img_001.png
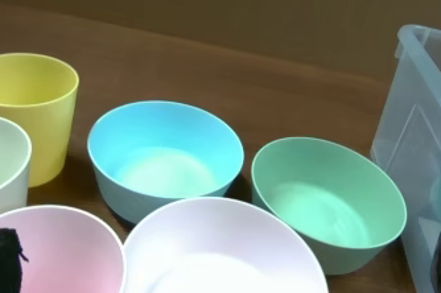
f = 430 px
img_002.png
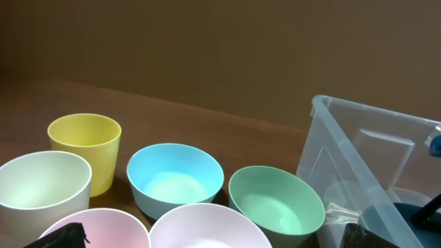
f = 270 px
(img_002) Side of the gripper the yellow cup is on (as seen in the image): left
